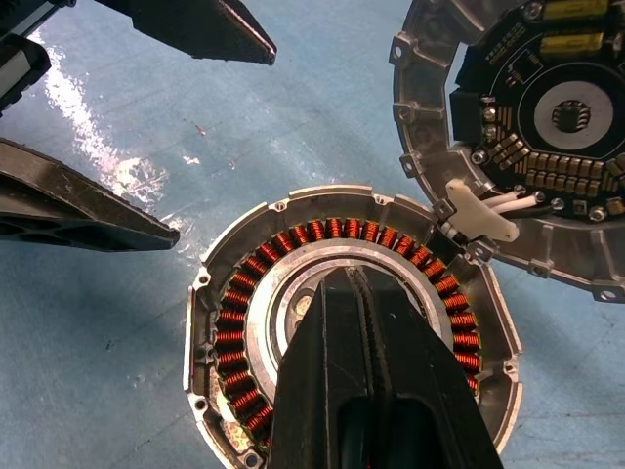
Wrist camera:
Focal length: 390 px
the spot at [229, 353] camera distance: 11 cm
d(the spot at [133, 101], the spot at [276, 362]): 17 cm
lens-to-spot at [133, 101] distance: 21 cm
